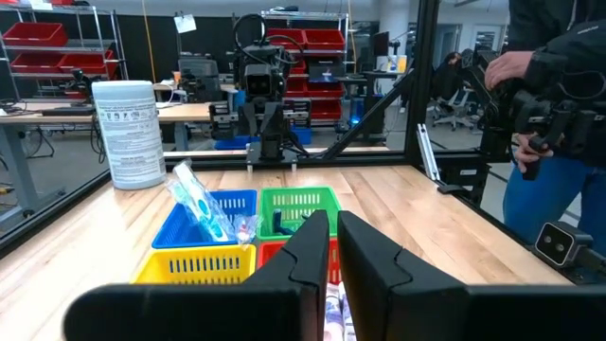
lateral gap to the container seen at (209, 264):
5 inches to the left
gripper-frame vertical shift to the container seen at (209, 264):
6 inches down
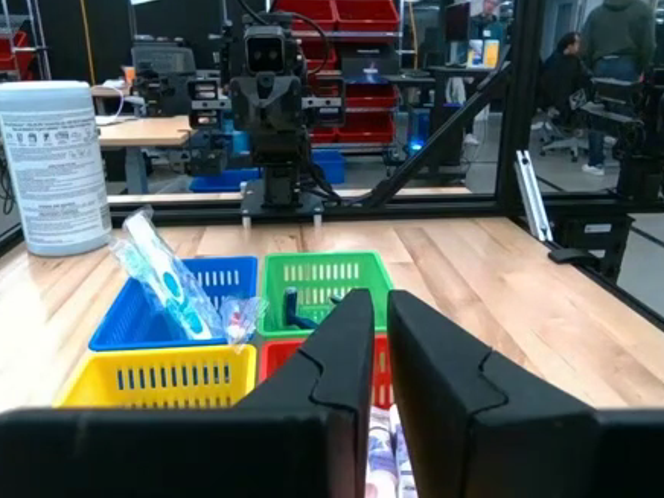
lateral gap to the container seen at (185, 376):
4 inches to the left
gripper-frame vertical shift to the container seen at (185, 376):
6 inches down
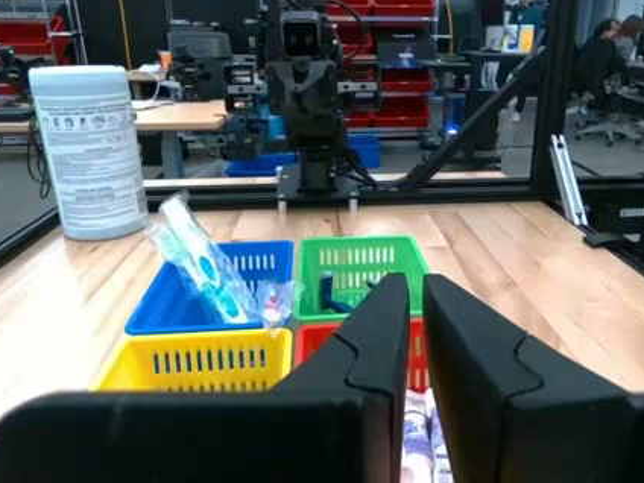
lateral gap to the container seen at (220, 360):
4 inches to the left
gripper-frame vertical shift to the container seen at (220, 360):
6 inches down
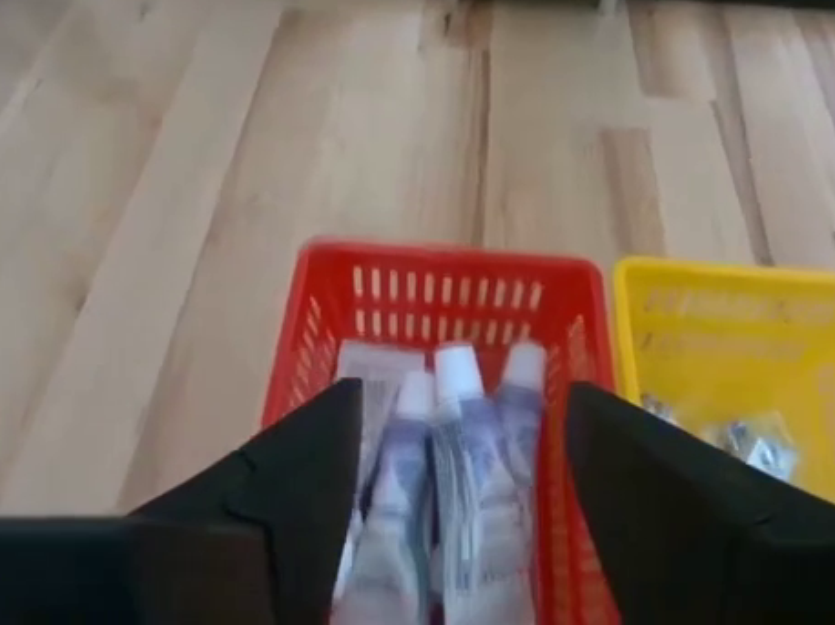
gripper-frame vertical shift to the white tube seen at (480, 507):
3 inches down
